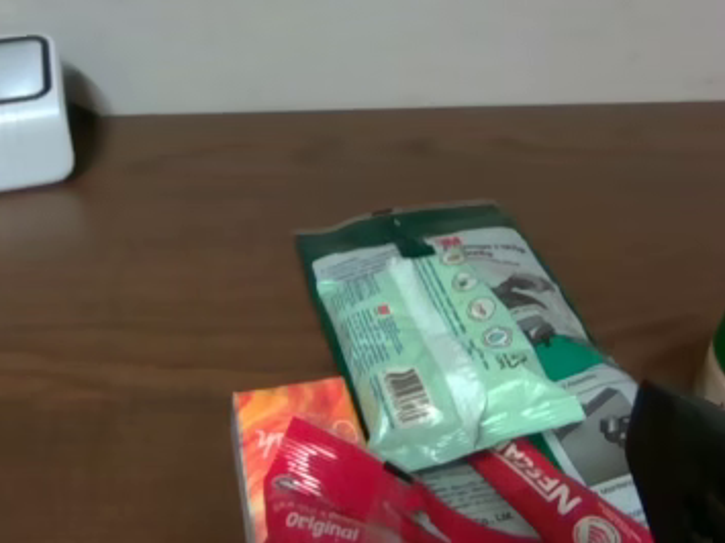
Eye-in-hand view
According to the wrist camera, the packet near x=358, y=521 sits relative to the claw's center line at 4.6 inches down.
Centering the tool tip on the pale green wipes pack calls for a sideways translation of 2.6 inches to the right.
Along the tool axis, the packet near x=358, y=521 sits beyond the tool tip by 3.3 inches.
The remaining forward travel before the fingers are even with the pale green wipes pack is 5.3 inches.
The packet near x=358, y=521 is positioned to the gripper's right.
